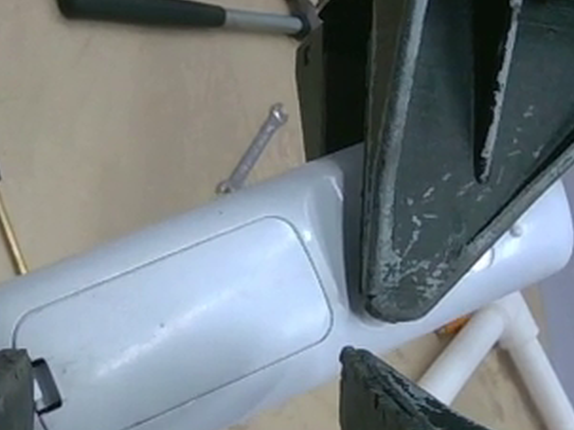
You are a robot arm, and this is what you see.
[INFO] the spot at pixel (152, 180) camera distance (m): 0.46
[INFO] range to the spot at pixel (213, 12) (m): 0.53
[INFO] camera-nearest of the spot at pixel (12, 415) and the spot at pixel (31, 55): spot at pixel (12, 415)
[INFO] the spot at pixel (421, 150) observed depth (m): 0.17
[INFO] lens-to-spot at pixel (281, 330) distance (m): 0.16
